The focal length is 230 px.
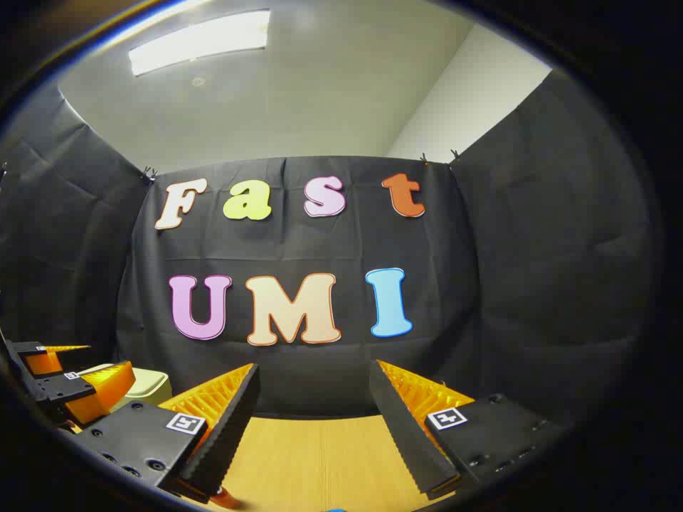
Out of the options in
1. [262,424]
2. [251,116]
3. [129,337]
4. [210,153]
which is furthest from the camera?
[210,153]

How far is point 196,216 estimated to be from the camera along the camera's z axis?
96.3 centimetres

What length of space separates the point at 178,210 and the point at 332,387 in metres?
1.186

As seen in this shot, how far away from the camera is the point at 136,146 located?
5.224 ft

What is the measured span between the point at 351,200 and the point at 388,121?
2175 millimetres

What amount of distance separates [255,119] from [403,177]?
1.880 metres

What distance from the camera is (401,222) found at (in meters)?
1.041

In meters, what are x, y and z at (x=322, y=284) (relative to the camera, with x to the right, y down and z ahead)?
(-0.066, 0.115, 0.830)

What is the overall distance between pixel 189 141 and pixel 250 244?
2233mm

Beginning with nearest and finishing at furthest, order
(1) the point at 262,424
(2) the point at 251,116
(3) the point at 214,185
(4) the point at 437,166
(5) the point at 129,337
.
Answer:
(1) the point at 262,424 → (5) the point at 129,337 → (3) the point at 214,185 → (4) the point at 437,166 → (2) the point at 251,116

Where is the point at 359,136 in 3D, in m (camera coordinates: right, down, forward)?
(0.288, -1.746, 2.650)

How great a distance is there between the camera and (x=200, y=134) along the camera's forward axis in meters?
1.931

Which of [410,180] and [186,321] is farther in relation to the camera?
[410,180]

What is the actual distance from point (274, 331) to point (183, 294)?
1.373ft

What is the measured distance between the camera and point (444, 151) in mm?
1601

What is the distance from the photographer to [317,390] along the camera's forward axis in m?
0.669

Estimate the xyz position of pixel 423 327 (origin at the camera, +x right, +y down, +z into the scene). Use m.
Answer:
(0.311, 0.286, 0.790)

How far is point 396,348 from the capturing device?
2.459 ft

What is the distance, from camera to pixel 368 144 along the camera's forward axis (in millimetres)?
2817

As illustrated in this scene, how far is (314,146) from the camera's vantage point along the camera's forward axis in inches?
107.51

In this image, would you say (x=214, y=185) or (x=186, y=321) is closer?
(x=186, y=321)

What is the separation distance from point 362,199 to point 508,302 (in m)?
0.831
